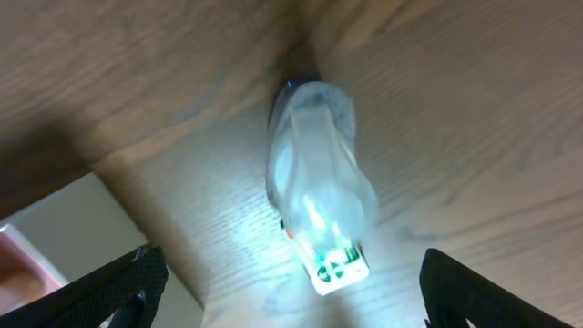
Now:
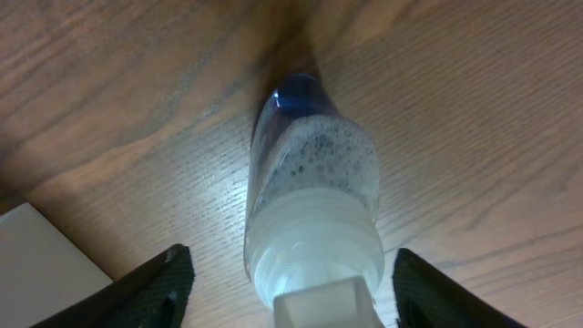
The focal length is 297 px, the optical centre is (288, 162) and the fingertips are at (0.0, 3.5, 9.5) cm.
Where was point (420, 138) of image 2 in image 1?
[400, 124]
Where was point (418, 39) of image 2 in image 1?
[393, 47]
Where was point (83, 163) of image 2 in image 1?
[138, 141]
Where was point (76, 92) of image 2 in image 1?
[141, 84]
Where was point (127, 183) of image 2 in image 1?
[170, 158]
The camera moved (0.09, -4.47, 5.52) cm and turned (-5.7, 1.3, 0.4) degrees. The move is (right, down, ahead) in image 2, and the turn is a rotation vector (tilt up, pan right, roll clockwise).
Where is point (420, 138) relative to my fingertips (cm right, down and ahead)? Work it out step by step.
Match in image 1: (400, 124)
Lens distortion: small
Without the rotation = (400, 124) rotated by (5.7, -1.3, -0.4) degrees = (394, 93)
Disparity in y = 93 - 138 = -45 px
Pixels from centre = 93 - 162 = -69 px
Depth = (focal length · move down - pixels from centre · move ahead) / disparity = (297 · (-4.47) - (-69) · 5.52) / (-45) = (-1327.59 - (-380.88)) / (-45) = -946.71 / (-45) = 21.0 cm
Right of the camera = (x - centre x) · depth / focal length = (420 - 288) · 21.0 / 297 = 9.3 cm
Down from the camera = (y - centre y) · depth / focal length = (138 - 162) · 21.0 / 297 = -1.7 cm
From the fingertips = (right, down, depth) - fingertips = (9.3, -1.7, 21.0) - (0.0, 3.5, 9.5) = (9.3, -5.2, 11.5) cm
Is that point where the fingertips would close? no
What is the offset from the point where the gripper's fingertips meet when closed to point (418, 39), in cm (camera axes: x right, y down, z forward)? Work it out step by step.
Match in image 1: (393, 47)
Lens distortion: small
Without the rotation = (393, 47) rotated by (5.7, -1.3, -0.4) degrees = (389, 12)
Disparity in x = 389 - 418 = -29 px
Pixels from centre = 389 - 288 = 101 px
Depth = (focal length · move right - pixels from centre · move ahead) / disparity = (297 · 0.09 - 101 · 5.52) / (-29) = (26.73 - 557.52) / (-29) = -530.79 / (-29) = 18.3 cm
Right of the camera ≈ 8.1 cm
Down from the camera ≈ -7.7 cm
From the fingertips = (right, down, depth) - fingertips = (8.1, -7.7, 18.3) - (0.0, 3.5, 9.5) = (8.1, -11.2, 8.8) cm
Is that point where the fingertips would close? no
